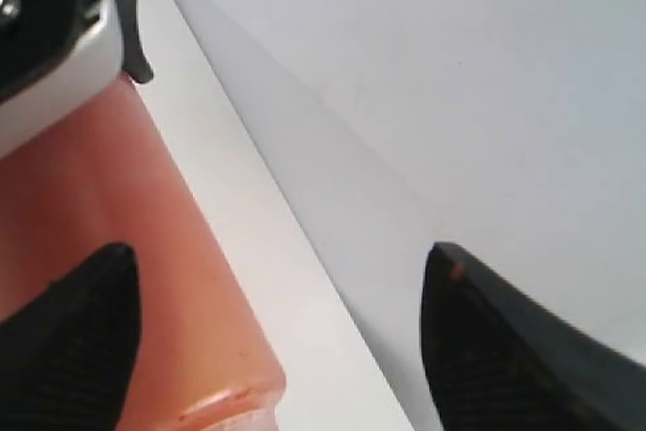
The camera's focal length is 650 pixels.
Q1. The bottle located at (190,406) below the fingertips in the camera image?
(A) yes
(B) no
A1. (A)

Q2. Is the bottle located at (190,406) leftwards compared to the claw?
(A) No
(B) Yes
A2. (B)

